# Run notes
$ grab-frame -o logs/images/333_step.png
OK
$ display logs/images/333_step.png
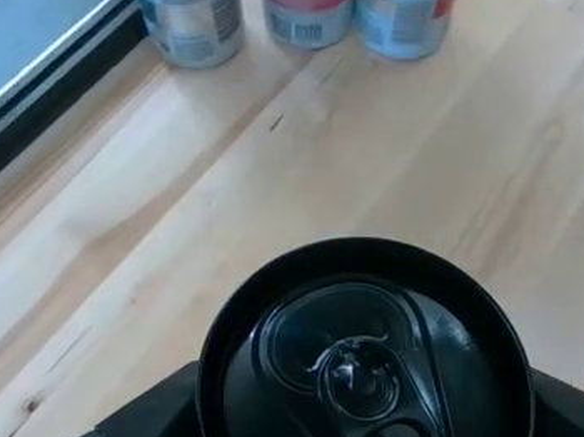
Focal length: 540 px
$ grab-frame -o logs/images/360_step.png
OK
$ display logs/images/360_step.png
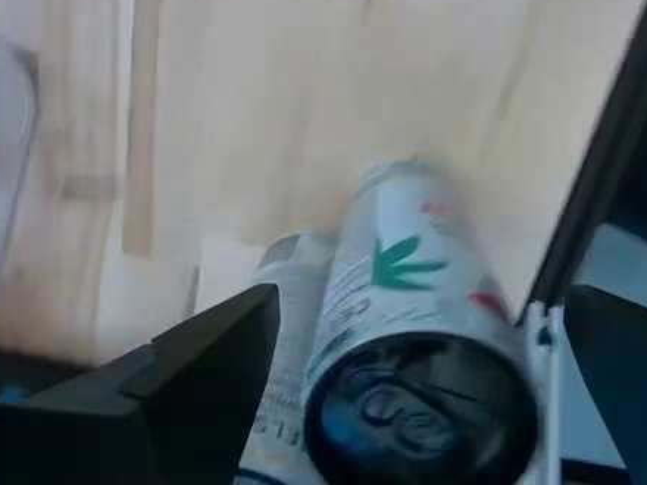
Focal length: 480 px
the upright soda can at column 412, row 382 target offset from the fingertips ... left: 0.4 cm, then down: 1.3 cm, then back: 1.1 cm
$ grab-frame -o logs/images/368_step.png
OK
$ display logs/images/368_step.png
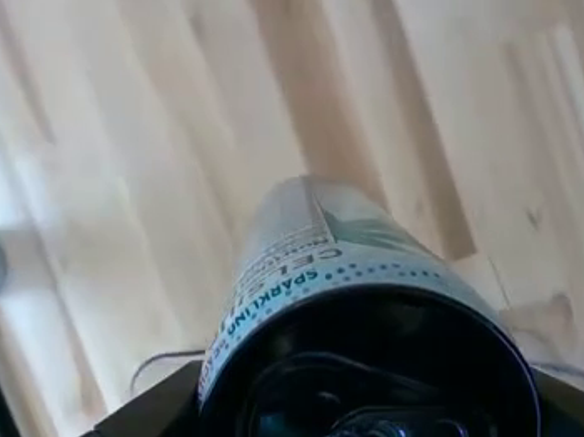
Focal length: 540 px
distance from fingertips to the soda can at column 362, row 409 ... 2.9 cm
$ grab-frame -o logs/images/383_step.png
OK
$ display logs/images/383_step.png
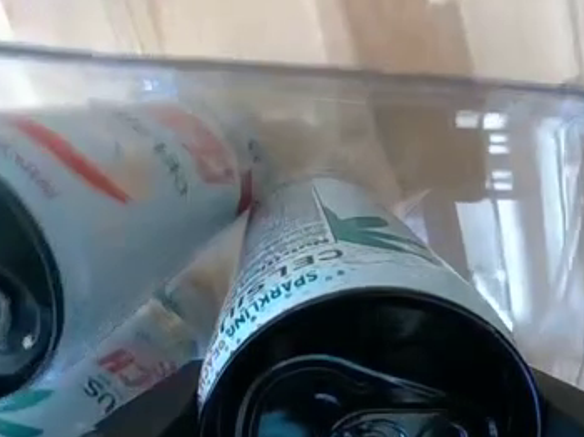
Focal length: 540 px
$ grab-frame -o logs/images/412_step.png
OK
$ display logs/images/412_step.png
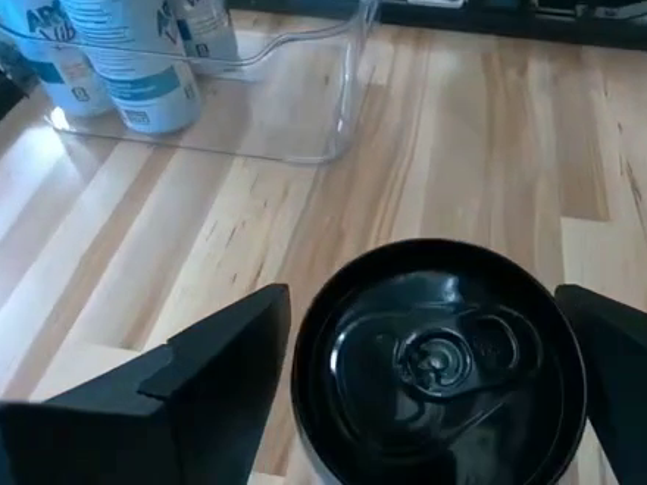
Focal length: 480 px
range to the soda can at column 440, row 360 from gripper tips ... 2.0 cm
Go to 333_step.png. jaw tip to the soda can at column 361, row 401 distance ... 2.0 cm
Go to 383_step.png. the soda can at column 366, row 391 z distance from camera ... 8.0 cm
